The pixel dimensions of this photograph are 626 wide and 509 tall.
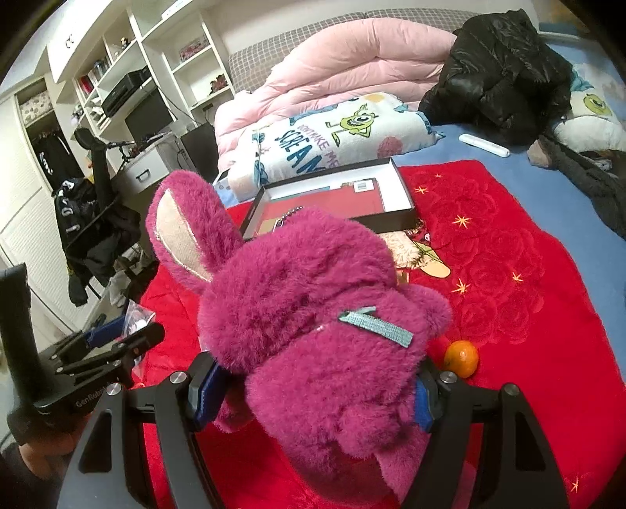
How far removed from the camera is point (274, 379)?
76 millimetres

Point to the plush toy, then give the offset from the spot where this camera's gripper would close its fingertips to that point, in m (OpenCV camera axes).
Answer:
(313, 313), offset (-0.001, -0.021, -0.050)

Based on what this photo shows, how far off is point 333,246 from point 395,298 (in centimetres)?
3.0

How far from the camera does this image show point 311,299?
0.080 meters

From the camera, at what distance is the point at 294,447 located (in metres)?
0.072

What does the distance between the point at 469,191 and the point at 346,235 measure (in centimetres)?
40.9

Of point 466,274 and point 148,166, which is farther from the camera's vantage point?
point 148,166

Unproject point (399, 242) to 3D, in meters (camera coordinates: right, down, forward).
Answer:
(0.129, -0.034, 0.341)

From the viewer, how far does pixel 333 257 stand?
0.086 m

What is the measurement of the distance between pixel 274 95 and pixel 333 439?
3.631ft

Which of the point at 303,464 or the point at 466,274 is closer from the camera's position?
the point at 303,464

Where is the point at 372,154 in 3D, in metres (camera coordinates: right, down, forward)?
(0.160, -0.298, 0.584)

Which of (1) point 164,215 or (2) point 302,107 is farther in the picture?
(2) point 302,107

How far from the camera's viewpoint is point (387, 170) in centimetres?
48.3

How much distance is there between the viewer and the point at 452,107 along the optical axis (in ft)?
1.791

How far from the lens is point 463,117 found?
1.823ft

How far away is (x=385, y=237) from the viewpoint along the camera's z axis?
1.175ft

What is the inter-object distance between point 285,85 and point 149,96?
104.8cm
